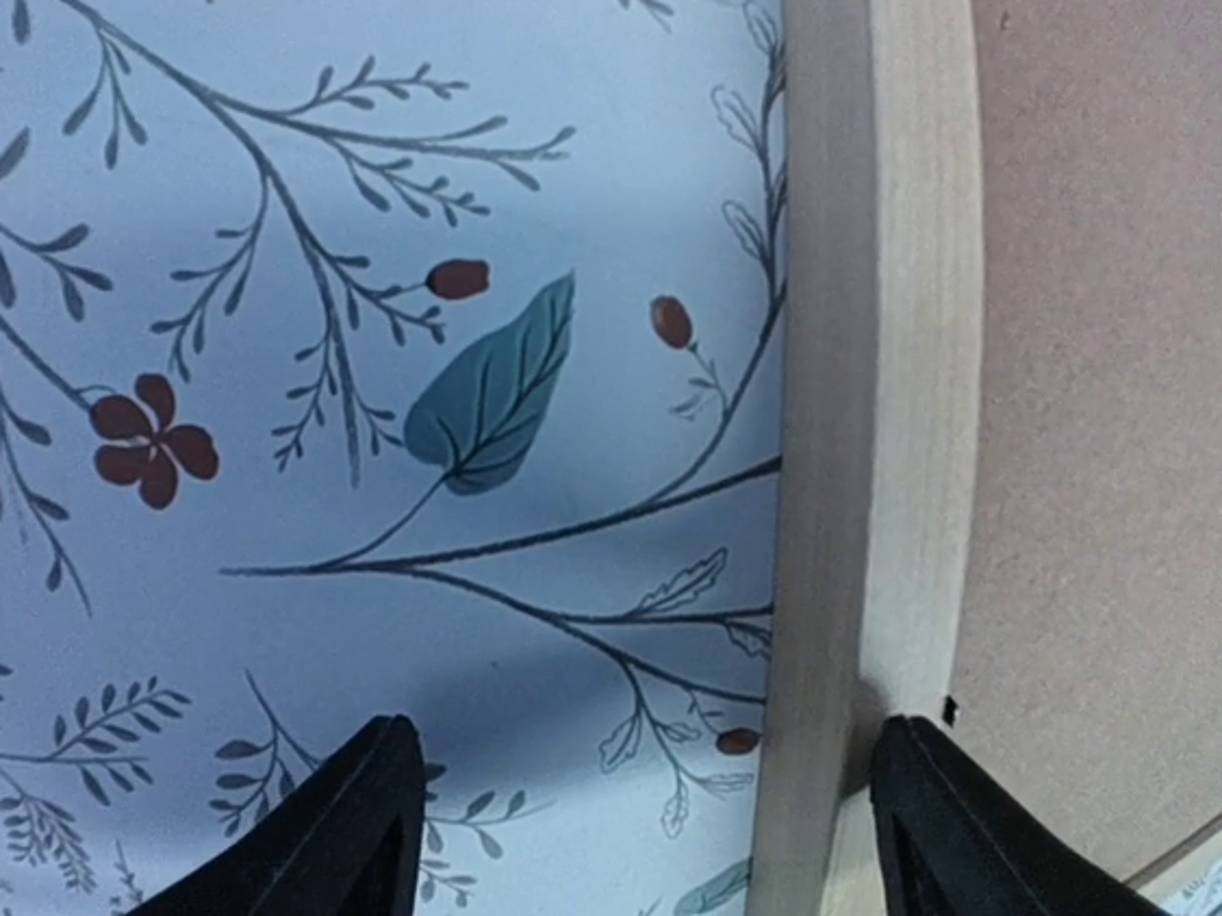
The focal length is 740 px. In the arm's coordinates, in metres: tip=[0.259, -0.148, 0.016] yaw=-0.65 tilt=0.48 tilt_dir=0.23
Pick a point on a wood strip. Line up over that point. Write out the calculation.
Wood strip: pixel (882, 396)
Spot straight below the gripper: (617, 706)
Offset right in the picture ≈ 0.030 m
Offset up in the picture ≈ 0.050 m
Picture right, in the arm's axes = (cos(yaw), sin(yaw)) = (cos(-0.65), sin(-0.65)) = (0.796, -0.605)
Picture up, in the arm's axes = (-sin(yaw), cos(yaw)) = (0.605, 0.796)
Move = offset right × picture right + offset up × picture up = 0.030 × (0.796, -0.605) + 0.050 × (0.605, 0.796) = (0.054, 0.022) m
Target = tip + move = (0.259, -0.148) + (0.054, 0.022) = (0.313, -0.126) m
Length of the move = √(0.054² + 0.022²) = 0.058 m
Already lined up (within 0.02 m)? 0.058 ≥ 0.02, so no
